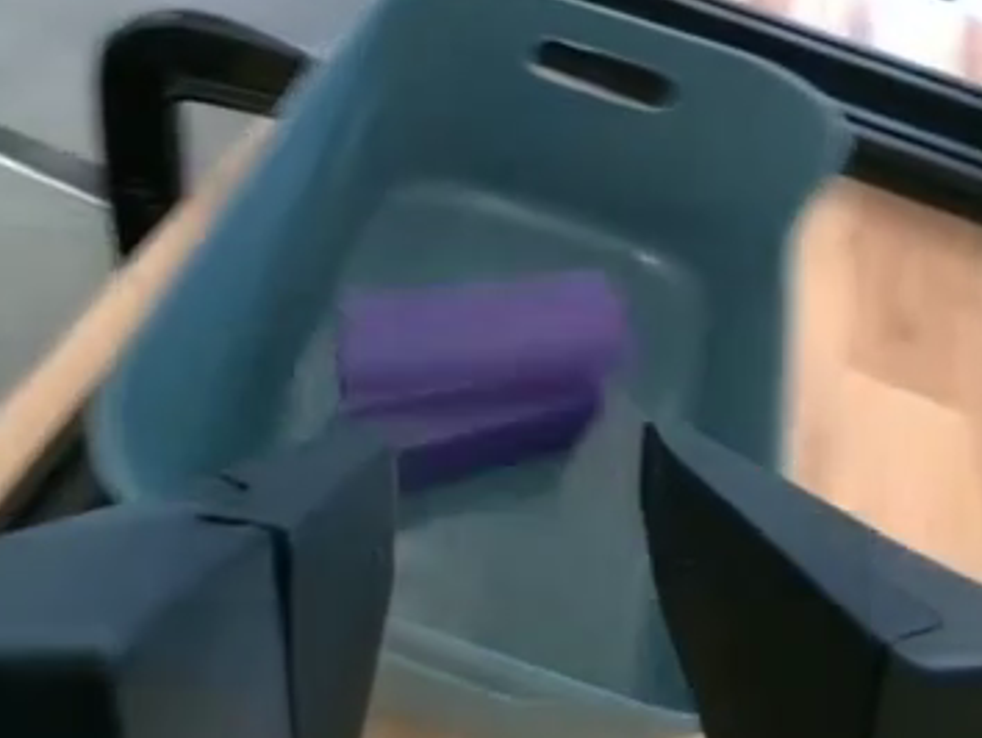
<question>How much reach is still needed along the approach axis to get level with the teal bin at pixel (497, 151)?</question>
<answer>It's 8.0 inches.</answer>
